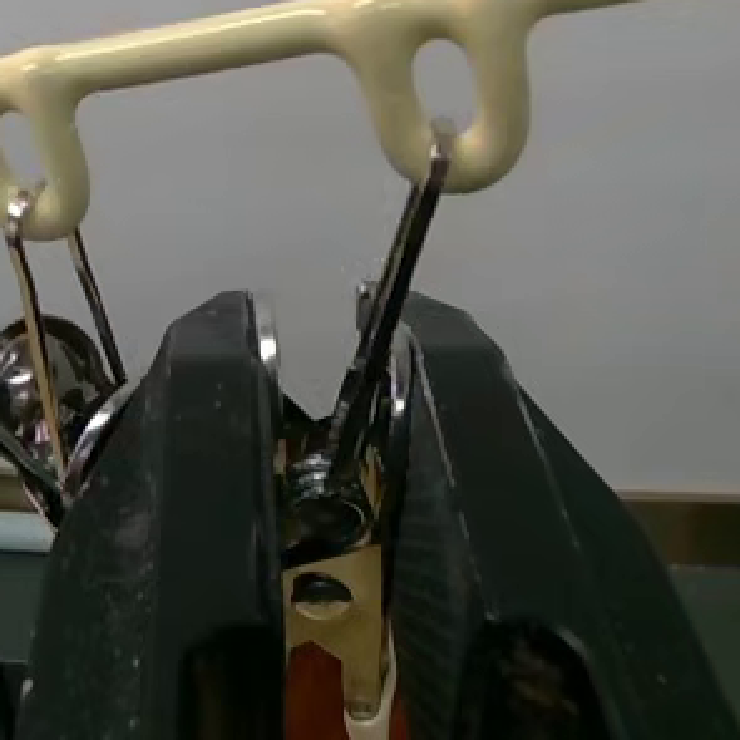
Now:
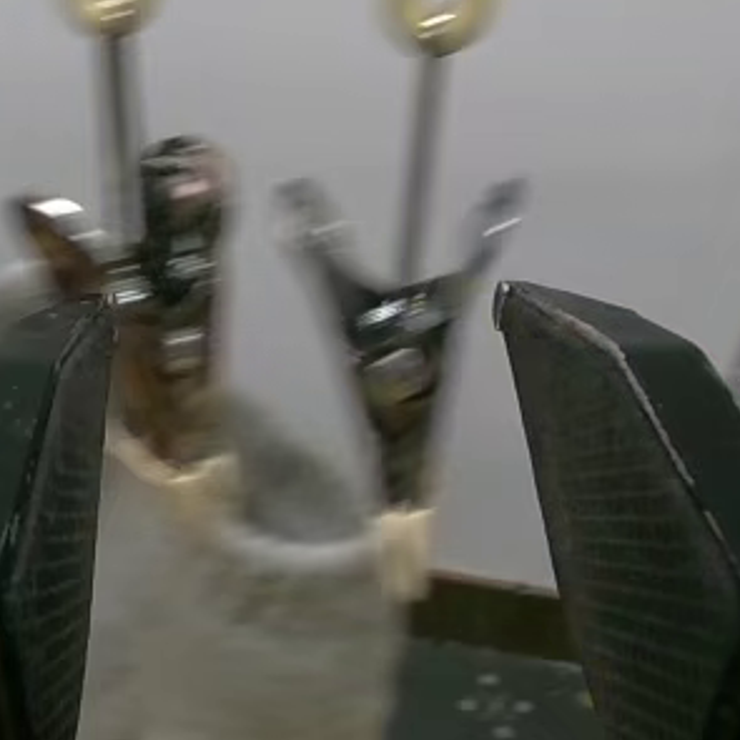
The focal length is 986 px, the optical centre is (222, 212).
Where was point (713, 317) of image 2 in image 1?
out of view
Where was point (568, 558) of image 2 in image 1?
on the gripper
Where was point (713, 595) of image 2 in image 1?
on the gripper
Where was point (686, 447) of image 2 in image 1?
on the gripper
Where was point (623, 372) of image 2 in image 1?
on the gripper
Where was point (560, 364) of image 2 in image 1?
on the gripper
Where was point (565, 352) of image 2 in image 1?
on the gripper
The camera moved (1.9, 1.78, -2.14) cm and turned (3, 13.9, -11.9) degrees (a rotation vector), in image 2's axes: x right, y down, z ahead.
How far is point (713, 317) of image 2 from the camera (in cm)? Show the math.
Match in image 1: out of view, so can't triangulate
Depth by eye ≈ 66.3 cm
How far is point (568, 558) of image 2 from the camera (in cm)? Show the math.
Match in image 1: it moves with the camera, so can't triangulate
Depth by eye ≈ 8.6 cm
